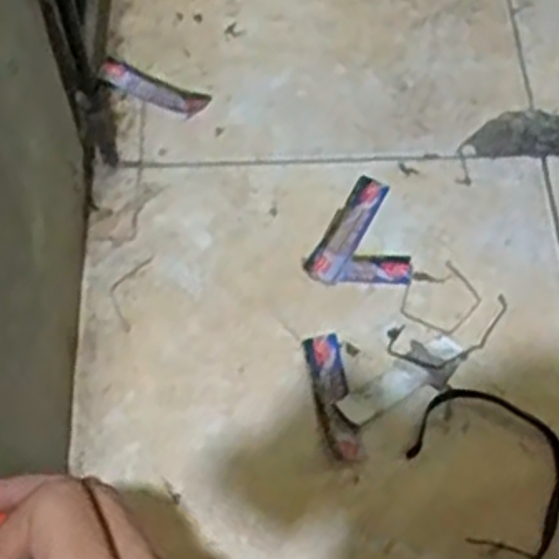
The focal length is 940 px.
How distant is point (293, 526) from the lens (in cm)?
56.9

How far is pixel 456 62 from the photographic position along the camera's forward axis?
79.4 centimetres

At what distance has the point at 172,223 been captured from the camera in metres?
0.709

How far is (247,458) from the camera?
59.2 cm

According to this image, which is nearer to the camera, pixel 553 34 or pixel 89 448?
pixel 89 448

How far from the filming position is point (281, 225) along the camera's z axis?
697mm

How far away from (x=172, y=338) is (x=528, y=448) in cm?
24.9

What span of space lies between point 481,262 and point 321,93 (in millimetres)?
209

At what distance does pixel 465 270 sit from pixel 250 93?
237 millimetres

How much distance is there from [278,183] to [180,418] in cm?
20.8

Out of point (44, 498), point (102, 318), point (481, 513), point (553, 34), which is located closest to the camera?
point (44, 498)

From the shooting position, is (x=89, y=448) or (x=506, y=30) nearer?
(x=89, y=448)

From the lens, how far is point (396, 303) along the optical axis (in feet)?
2.137

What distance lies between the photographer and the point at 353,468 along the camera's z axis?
1.929 ft

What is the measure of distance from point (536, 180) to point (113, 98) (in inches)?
13.59

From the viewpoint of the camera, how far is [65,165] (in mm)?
626

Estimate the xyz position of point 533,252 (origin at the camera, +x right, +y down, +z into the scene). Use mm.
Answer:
(186, -20, 681)

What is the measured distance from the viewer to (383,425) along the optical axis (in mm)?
603

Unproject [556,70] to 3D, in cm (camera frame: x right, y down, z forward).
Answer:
(22.9, -17.2, 77.7)

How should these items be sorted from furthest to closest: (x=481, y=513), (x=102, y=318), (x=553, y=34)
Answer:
(x=553, y=34) > (x=102, y=318) > (x=481, y=513)

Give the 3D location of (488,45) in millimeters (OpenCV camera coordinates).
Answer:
(179, -200, 810)

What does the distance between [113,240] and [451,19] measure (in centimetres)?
35.9

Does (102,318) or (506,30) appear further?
(506,30)
